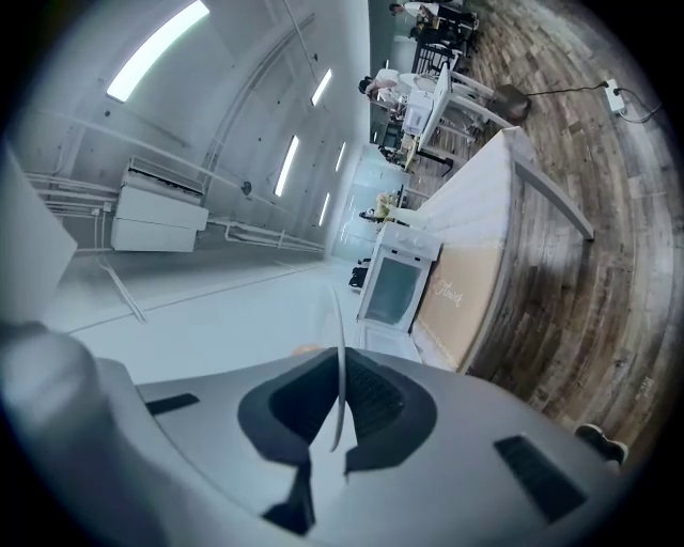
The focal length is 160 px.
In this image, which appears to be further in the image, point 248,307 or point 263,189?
point 263,189

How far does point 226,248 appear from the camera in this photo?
2.56 meters

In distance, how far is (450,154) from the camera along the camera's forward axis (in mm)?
1469

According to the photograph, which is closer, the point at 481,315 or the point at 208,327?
the point at 481,315

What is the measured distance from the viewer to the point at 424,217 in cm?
84.8

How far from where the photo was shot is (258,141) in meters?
2.46

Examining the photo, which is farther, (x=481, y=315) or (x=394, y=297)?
(x=394, y=297)

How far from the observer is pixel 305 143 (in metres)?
4.05

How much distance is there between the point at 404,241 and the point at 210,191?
2678 millimetres

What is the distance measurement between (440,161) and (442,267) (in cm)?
304.6

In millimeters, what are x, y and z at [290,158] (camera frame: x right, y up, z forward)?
(-935, 2053, 2517)

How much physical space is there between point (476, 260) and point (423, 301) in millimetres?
310

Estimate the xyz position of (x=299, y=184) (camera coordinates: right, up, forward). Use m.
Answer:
(-1.350, 2.815, 4.761)

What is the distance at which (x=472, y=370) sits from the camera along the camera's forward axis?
898mm

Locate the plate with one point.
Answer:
(340, 319)

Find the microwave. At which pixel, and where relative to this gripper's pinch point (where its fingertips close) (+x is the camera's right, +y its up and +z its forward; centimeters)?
[398, 283], offset (25.0, 0.0, 56.7)

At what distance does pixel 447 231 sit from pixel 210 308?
145.9 cm

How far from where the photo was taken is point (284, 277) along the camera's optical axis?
237.0 cm

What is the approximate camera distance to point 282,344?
0.88 m
